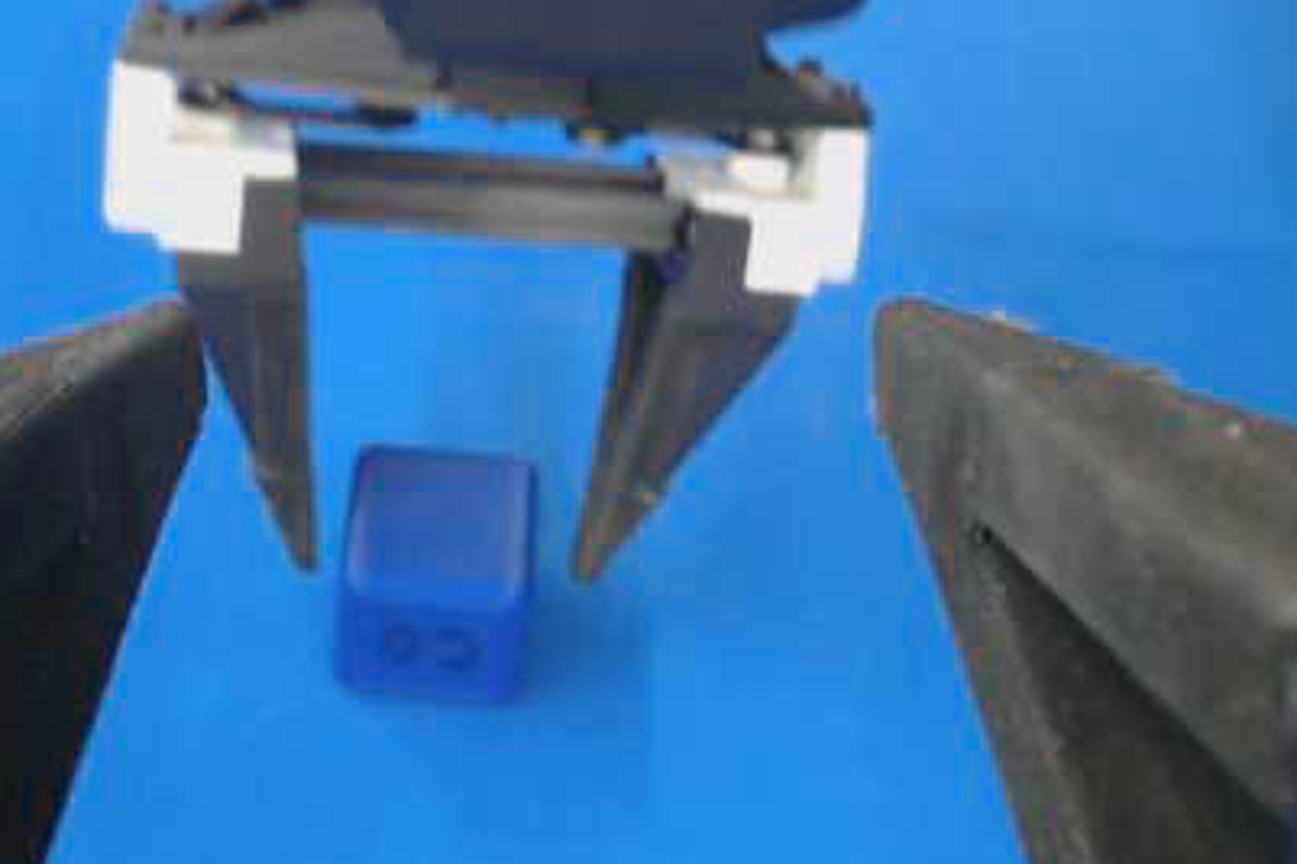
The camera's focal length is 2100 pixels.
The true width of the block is 4.0 cm.
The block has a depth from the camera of 43.6 cm.
